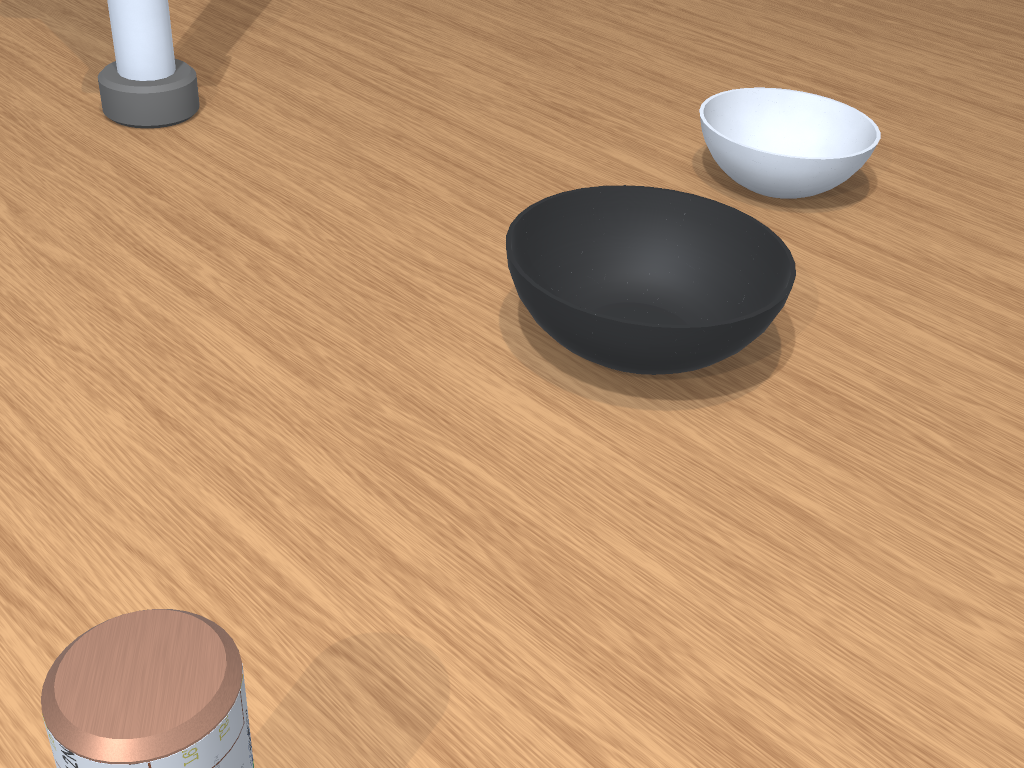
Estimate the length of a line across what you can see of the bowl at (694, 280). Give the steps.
Physical span ≈ 16.4 cm
Edge pixels: (513, 280), (794, 280)
Span in the image = 794 - 513 = 281 px
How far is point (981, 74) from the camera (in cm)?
114.7
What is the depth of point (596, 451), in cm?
61.7
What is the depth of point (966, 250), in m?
0.834
